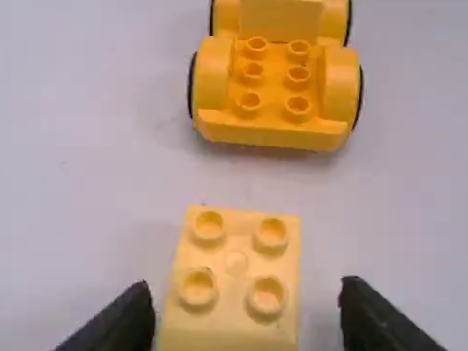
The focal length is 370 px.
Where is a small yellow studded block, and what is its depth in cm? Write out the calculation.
Pixel: (228, 334)
Edges: (168, 296), (299, 303)
Apparent size = √((299 − 168)² + (303 − 296)²) = 131 px
Real size ≈ 3.1 cm
Depth = focal length × real size / apparent size = 370 × 3.1 / 131 = 8.8 cm
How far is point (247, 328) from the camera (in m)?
0.08
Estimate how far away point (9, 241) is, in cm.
11.7
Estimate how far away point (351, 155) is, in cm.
14.3
